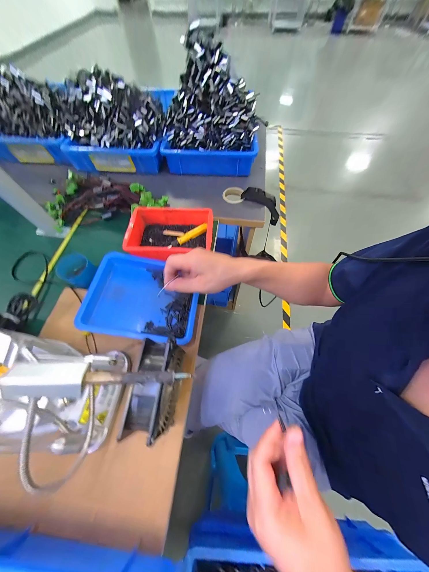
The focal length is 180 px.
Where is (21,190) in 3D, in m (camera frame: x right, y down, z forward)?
(-0.433, -0.214, 0.414)

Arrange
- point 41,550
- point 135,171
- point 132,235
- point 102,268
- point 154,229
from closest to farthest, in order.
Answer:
point 41,550 < point 102,268 < point 132,235 < point 154,229 < point 135,171

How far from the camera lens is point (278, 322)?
1139 millimetres

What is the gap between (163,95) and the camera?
0.723 meters

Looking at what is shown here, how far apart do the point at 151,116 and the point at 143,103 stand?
0.037m

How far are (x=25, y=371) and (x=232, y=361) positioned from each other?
1.143 feet

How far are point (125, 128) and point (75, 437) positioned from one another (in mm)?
719

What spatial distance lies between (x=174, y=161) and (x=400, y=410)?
693mm

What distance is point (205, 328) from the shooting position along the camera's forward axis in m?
1.123

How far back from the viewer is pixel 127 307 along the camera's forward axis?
1.272 ft

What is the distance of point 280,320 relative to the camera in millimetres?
1132

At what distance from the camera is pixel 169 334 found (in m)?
0.362

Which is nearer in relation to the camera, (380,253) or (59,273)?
(380,253)

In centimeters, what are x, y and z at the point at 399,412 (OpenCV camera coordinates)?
(18.1, 12.4, 18.0)

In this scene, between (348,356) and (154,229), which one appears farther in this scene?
(154,229)

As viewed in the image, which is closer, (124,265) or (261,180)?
(124,265)

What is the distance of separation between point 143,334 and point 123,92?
0.637m

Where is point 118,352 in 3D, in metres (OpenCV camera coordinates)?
(-0.181, 0.124, 0.347)

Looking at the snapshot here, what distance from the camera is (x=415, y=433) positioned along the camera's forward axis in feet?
0.530

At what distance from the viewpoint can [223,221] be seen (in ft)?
1.711

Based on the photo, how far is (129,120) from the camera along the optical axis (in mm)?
516

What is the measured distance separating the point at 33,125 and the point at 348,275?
0.939m

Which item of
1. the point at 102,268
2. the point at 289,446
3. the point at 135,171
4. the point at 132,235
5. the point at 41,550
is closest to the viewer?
the point at 289,446
